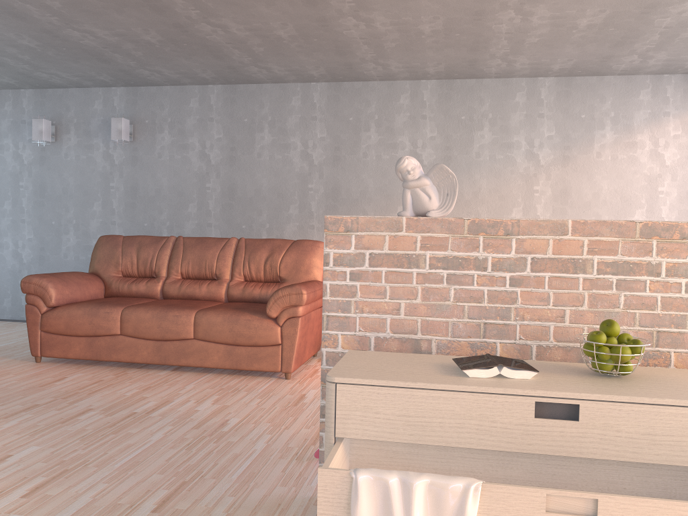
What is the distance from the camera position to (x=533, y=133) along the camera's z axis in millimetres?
5398

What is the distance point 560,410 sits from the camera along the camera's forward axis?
151 centimetres

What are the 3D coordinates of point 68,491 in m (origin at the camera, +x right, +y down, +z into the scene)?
(-1.04, 0.88, 2.25)

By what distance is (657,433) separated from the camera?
4.72 feet

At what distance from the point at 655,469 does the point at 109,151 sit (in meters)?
5.84

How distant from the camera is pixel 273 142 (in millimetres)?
5829

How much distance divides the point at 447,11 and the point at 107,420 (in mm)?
3199

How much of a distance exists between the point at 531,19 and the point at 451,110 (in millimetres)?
1581

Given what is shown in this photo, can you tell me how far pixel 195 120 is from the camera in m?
5.97

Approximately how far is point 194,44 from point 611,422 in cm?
423

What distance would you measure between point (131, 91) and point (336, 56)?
7.91ft

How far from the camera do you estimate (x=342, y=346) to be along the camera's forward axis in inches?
80.2

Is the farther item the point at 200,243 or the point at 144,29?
the point at 200,243

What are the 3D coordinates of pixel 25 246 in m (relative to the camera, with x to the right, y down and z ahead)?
(-3.40, -0.13, 6.35)

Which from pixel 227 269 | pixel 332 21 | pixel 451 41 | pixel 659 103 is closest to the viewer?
pixel 332 21

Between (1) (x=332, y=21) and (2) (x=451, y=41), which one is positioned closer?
(1) (x=332, y=21)

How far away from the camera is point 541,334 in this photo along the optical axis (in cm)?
192

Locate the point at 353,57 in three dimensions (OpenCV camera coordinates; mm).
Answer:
(75, -1654, 4913)

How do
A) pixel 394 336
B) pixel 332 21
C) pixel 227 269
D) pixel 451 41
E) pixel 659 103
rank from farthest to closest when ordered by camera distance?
pixel 659 103, pixel 227 269, pixel 451 41, pixel 332 21, pixel 394 336

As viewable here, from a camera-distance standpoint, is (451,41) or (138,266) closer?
(451,41)

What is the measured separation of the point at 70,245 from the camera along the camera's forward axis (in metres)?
6.25

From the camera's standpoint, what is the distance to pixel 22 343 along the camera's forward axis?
5.16 m

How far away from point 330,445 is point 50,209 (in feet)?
18.7
